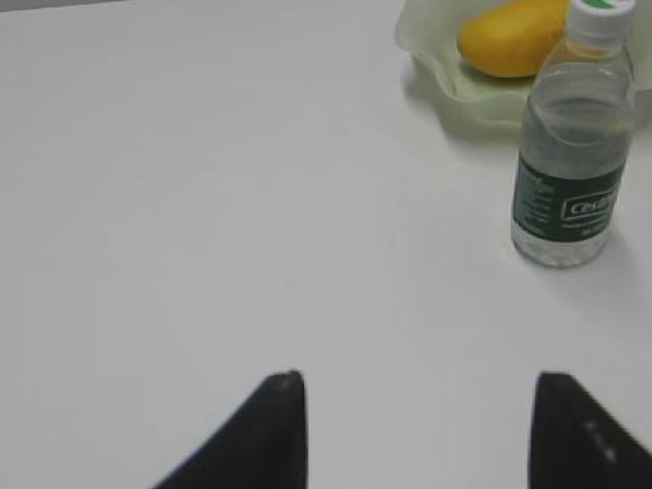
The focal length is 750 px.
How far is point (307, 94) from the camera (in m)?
0.574
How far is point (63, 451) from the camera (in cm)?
37.2
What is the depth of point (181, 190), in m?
0.501
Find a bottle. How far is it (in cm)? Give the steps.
Pixel: (576, 128)
Endpoints: (524, 112), (632, 134)
Size in the image = sqrt((632 - 524)^2 + (134 - 112)^2) = 110 px
Real size ≈ 5.5 cm
Depth = focal length * real size / size in the image = 750 * 5.5 / 110 = 37.5 cm
